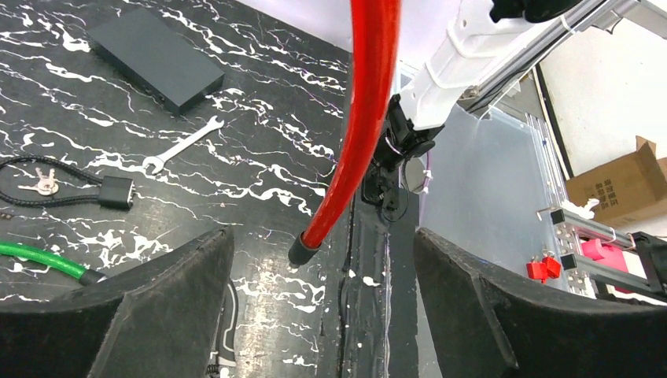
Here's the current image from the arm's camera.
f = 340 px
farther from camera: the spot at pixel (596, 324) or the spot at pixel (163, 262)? the spot at pixel (163, 262)
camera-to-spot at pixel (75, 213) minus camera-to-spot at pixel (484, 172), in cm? around -36.0 cm
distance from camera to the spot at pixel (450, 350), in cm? around 10.4 cm
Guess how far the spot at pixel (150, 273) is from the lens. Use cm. around 9.0 cm
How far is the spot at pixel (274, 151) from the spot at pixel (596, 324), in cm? around 51.1 cm
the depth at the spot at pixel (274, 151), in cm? around 53.7 cm
